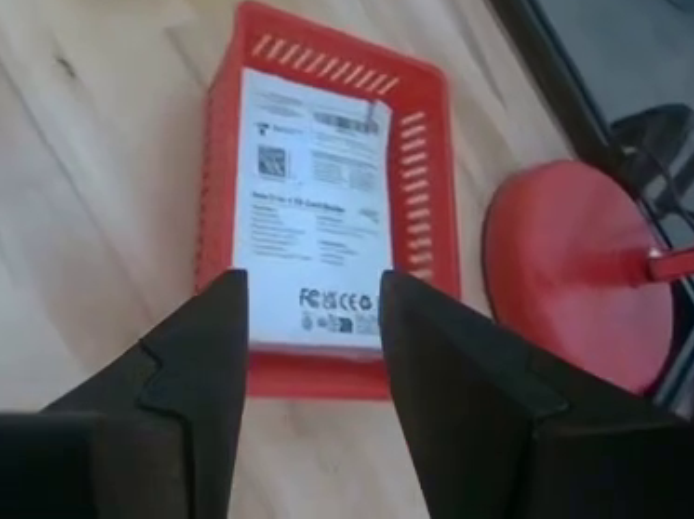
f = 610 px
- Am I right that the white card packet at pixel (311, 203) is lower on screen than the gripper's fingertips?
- no
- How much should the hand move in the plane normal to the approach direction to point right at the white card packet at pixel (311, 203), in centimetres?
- right by 1.2 centimetres, then down by 4.2 centimetres
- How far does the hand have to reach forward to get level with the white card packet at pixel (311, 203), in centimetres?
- 14.4 centimetres
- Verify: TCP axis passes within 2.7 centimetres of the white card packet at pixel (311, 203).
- no
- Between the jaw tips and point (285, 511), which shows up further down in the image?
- point (285, 511)
